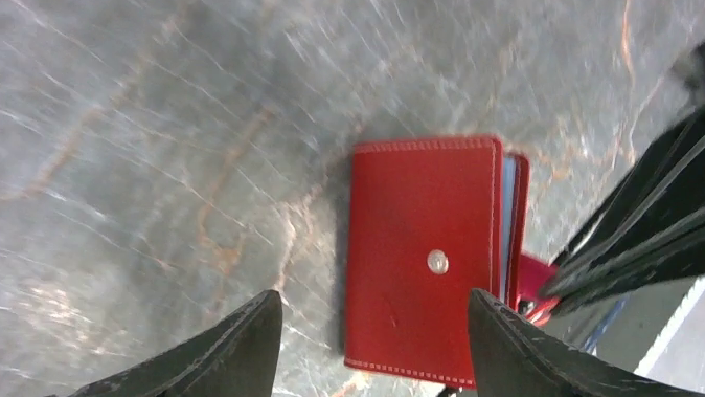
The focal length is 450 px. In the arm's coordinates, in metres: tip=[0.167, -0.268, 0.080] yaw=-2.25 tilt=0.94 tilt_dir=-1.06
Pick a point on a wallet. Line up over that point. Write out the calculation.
Wallet: pixel (440, 186)
Spot straight below the gripper: (306, 279)
Offset right in the image ≈ 0.044 m
Offset up in the image ≈ 0.041 m
Image right, in the arm's axes = (cos(yaw), sin(yaw)) = (cos(-2.25), sin(-2.25)) = (-0.628, -0.778)
Image up, in the arm's axes = (-sin(yaw), cos(yaw)) = (0.778, -0.628)
Move = offset right × image right + offset up × image up = 0.044 × (-0.628, -0.778) + 0.041 × (0.778, -0.628) = (0.004, -0.060) m
Target = tip + move = (0.167, -0.268) + (0.004, -0.060) = (0.171, -0.328) m
Distance to move = √(0.004² + (-0.060)²) = 0.060 m
Lined up to begin with (within 0.02 m)? 0.060 ≥ 0.02, so no
